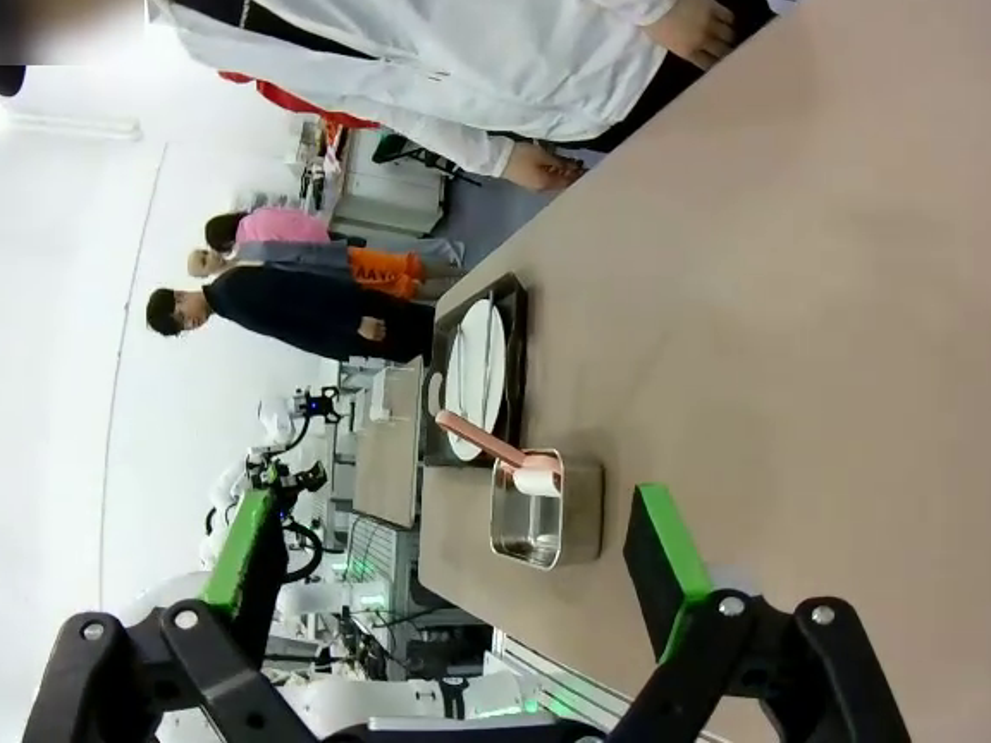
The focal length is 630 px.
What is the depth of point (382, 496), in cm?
236.3
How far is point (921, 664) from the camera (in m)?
0.260
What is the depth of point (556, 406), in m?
0.759
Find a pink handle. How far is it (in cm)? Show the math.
Location: (499, 449)
Edges: (438, 414), (522, 461)
Span in pixels = √((522 − 438)² + (461 − 414)²) = 96 px
Actual span ≈ 10.6 cm
Depth = focal length × actual span ÷ span in pixels = 630 × 10.6 ÷ 96 = 69.6 cm
